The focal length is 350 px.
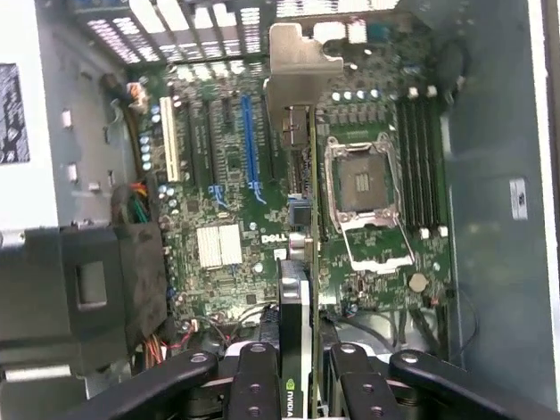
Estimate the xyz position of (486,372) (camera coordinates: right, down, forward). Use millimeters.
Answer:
(200, 157, 334)

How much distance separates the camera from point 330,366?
0.335 feet

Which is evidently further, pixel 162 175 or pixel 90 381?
pixel 162 175

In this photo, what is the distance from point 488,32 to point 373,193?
0.562 feet

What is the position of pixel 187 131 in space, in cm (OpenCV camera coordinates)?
(-9.7, -8.3, 37.1)

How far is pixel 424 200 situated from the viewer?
37.8 cm

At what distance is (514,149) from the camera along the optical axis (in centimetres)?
26.7

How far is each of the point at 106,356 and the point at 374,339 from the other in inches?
10.69

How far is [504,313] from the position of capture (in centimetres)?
29.6

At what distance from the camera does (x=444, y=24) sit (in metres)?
0.32

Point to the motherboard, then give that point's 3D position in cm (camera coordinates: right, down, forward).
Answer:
(218, 247), at (-6.4, 3.9, 36.8)

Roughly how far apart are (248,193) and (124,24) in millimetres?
185

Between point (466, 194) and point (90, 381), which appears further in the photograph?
point (466, 194)

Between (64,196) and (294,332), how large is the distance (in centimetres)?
19.4

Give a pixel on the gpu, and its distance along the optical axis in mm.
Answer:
(298,292), 135 mm

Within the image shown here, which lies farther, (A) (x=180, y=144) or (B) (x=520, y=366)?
(A) (x=180, y=144)

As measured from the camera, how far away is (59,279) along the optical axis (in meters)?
0.23

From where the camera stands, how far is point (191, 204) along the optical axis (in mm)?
371

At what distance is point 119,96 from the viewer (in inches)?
12.42
